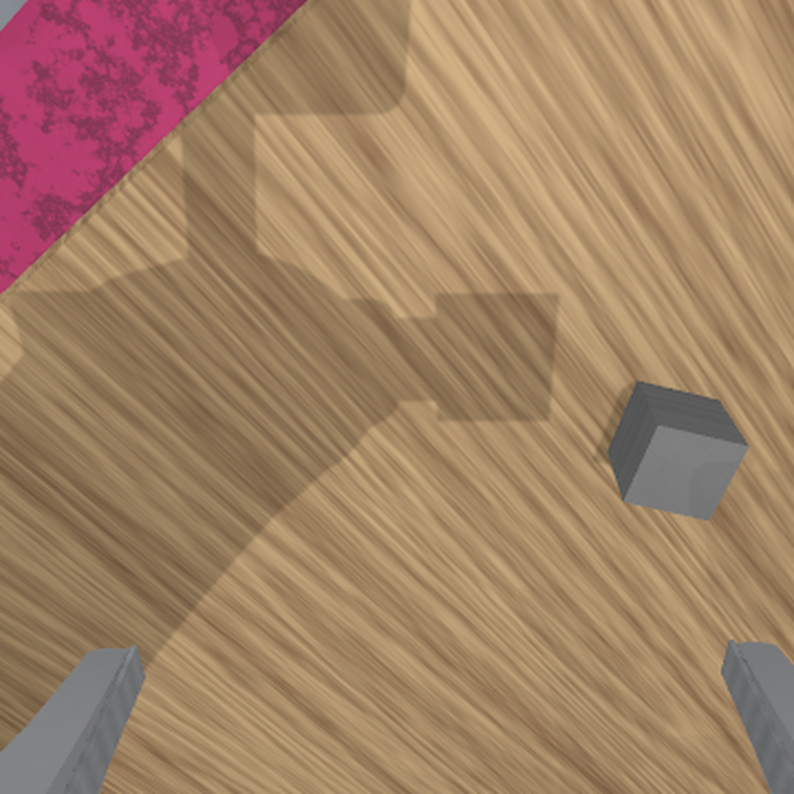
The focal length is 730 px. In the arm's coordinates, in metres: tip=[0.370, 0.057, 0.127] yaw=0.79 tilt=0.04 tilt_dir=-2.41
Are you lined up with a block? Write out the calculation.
Block: at (676, 451)
Where the gripper would land: (449, 289)
Error right in the picture ≈ 0.059 m
Error up in the picture ≈ -0.034 m
Picture right, in the arm's axes = (cos(yaw), sin(yaw)) = (cos(0.79), sin(0.79)) = (0.704, 0.710)
Picture up, in the arm's axes = (-sin(yaw), cos(yaw)) = (-0.710, 0.704)
Move = error right × picture right + error up × picture up = 0.059 × (0.704, 0.710) + (-0.034) × (-0.710, 0.704) = (0.066, 0.018) m
New position = tip + move = (0.370, 0.057) + (0.066, 0.018) = (0.436, 0.075) m
Distance to move = √(0.066² + 0.018²) = 0.068 m
Lined up (within 0.02 m)? 0.068 ≥ 0.02, so no
